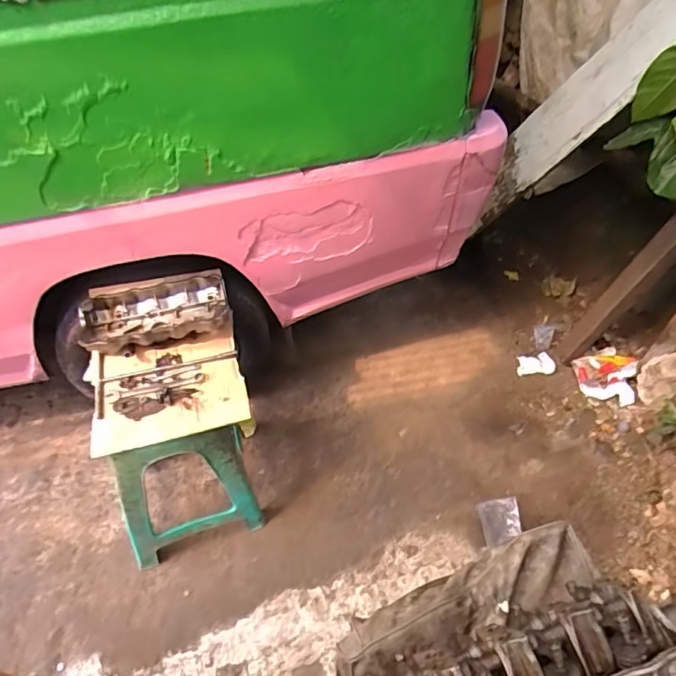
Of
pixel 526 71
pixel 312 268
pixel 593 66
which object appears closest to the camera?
pixel 312 268

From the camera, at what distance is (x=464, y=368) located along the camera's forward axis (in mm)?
1708

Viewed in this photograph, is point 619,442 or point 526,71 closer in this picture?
point 619,442

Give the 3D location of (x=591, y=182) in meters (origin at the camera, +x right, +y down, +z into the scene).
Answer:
(0.926, -0.570, 1.854)

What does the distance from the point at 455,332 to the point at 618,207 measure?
72.0 cm

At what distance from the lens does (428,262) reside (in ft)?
4.448

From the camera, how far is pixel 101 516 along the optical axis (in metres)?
1.344

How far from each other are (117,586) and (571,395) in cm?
141.1

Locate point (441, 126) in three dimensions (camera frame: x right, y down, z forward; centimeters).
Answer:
(21.8, -44.4, 106.5)

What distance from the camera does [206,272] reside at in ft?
3.872

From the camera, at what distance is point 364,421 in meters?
1.546

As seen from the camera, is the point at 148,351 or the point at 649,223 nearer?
the point at 148,351

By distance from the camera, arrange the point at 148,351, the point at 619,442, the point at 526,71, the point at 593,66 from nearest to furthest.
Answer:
the point at 148,351 → the point at 619,442 → the point at 593,66 → the point at 526,71

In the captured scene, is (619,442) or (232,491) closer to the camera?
(232,491)

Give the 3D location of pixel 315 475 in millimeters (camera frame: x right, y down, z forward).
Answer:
(-66, 395, 1458)

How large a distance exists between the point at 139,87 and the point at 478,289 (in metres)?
1.432

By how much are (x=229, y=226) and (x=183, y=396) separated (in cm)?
37.5

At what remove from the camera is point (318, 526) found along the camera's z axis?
1366 mm

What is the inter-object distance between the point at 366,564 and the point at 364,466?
267 millimetres

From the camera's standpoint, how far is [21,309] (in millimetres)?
1111

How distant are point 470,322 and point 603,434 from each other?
0.566 metres

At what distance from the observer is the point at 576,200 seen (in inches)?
74.69

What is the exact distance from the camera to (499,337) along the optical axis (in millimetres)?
1798
